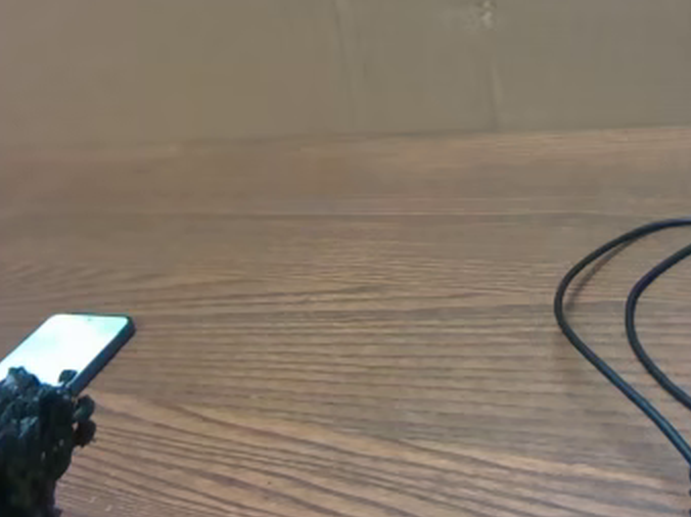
end effector tip to the phone located at <74, 342> distance ... 0.417 meters
